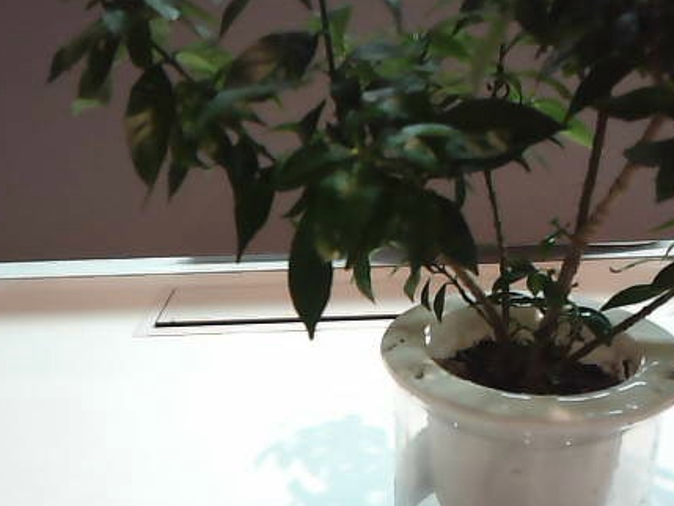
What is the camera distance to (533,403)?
227 mm

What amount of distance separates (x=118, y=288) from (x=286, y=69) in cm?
57.1

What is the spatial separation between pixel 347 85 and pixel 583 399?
0.124 meters

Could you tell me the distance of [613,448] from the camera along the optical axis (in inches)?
9.45

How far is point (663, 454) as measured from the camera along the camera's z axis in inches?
16.83

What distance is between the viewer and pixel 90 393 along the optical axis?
20.82 inches

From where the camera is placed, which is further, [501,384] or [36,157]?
[36,157]

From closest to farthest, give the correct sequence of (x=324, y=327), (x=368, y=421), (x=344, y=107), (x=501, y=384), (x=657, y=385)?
(x=344, y=107), (x=657, y=385), (x=501, y=384), (x=368, y=421), (x=324, y=327)

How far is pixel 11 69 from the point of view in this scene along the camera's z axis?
68.7cm

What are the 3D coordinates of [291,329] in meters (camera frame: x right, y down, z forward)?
(-0.040, 0.067, 0.624)

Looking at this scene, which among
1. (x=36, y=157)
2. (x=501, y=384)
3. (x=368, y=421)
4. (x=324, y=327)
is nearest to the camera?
(x=501, y=384)

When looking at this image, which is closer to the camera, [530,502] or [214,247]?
[530,502]

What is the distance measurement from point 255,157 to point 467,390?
0.104 m

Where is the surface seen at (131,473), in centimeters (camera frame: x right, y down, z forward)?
(-12.5, 13.5, 43.0)

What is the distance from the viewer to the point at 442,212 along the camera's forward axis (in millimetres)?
192

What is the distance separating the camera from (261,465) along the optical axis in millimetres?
432

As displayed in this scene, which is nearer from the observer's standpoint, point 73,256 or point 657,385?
point 657,385

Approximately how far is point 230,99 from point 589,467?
0.170 m

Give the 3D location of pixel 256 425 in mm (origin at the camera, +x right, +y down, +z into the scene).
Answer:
(-54, 117, 478)

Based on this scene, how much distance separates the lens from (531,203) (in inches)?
28.77

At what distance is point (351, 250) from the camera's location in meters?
0.181

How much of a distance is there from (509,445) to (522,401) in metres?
0.017
